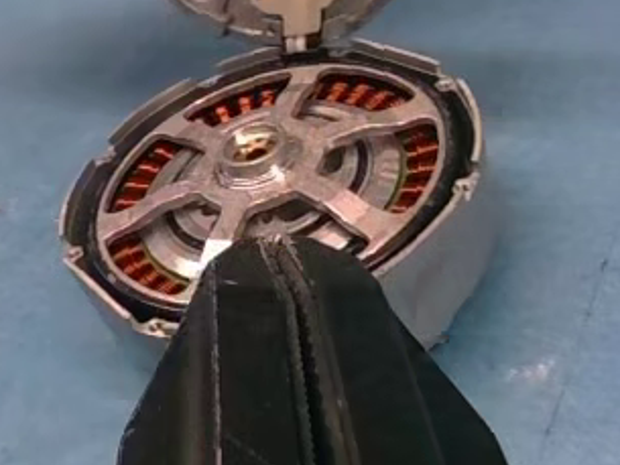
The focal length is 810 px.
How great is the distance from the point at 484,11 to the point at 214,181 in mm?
126

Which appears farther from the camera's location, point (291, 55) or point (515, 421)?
point (291, 55)

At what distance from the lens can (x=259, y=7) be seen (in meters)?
0.208

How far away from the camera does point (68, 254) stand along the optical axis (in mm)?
178

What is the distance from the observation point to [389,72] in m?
0.200

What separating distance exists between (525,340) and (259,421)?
0.118 meters

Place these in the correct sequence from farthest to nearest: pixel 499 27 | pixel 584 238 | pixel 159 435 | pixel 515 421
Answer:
pixel 499 27, pixel 584 238, pixel 515 421, pixel 159 435

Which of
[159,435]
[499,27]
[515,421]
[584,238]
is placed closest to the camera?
[159,435]

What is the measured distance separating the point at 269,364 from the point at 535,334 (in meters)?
0.114

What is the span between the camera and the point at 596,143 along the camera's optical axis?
0.211 meters

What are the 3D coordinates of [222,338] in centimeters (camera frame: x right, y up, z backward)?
(-0.8, -1.0, -7.5)

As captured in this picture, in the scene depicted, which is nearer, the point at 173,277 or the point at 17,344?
the point at 173,277

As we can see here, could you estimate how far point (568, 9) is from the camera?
254 mm

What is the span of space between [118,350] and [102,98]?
0.120 metres

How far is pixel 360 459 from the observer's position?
65 millimetres

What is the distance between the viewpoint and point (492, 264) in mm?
191

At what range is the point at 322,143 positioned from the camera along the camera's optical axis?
182mm

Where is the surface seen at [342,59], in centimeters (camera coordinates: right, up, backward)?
(0.8, 4.4, -20.7)

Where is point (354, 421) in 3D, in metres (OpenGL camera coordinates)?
(0.003, -0.015, -0.068)

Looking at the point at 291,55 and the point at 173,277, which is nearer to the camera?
the point at 173,277

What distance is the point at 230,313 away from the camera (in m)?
0.079

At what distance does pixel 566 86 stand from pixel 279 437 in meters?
0.187

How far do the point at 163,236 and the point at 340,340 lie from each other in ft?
0.356
